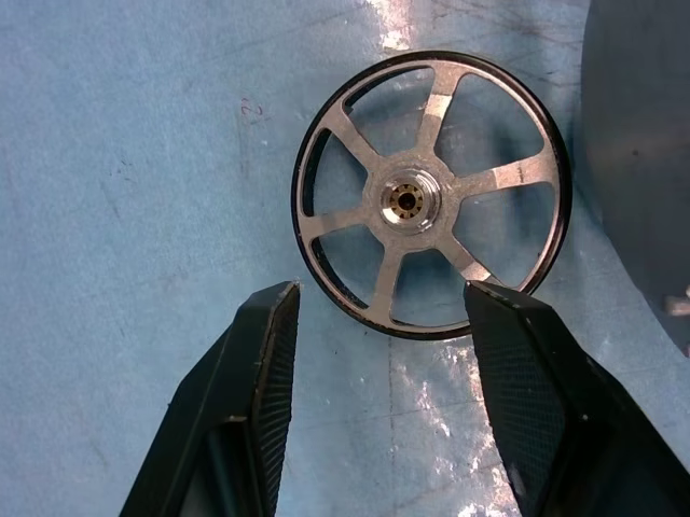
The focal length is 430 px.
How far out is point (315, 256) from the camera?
0.140 m

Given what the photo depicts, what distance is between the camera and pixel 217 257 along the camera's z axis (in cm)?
16.1

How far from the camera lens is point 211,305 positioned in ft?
0.539

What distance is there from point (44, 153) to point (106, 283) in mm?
57

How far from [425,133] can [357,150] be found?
21 millimetres

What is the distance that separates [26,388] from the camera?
0.608 ft

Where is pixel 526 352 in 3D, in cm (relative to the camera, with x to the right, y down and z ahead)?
(3.0, 1.5, 7.2)

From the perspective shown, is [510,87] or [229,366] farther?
[510,87]

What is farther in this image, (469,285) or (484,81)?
(484,81)

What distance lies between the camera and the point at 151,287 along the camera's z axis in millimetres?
168

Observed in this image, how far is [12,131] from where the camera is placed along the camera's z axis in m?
0.167

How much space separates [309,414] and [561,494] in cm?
11.3

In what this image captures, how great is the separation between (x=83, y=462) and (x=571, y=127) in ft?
0.773

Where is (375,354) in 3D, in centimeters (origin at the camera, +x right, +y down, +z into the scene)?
(1.0, 3.4, 15.7)

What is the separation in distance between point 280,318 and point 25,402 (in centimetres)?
17.5

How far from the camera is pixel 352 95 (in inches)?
5.11

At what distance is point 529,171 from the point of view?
0.119 metres

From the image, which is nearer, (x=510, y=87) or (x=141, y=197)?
(x=510, y=87)

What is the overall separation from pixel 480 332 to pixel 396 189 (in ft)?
0.162

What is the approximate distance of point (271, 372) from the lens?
0.232 feet

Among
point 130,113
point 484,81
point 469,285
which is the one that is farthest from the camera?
point 130,113

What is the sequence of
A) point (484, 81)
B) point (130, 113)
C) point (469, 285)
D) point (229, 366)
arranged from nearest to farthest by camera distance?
1. point (229, 366)
2. point (469, 285)
3. point (484, 81)
4. point (130, 113)

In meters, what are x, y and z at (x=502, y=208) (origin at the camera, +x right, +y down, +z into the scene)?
(0.051, -0.018, 0.139)
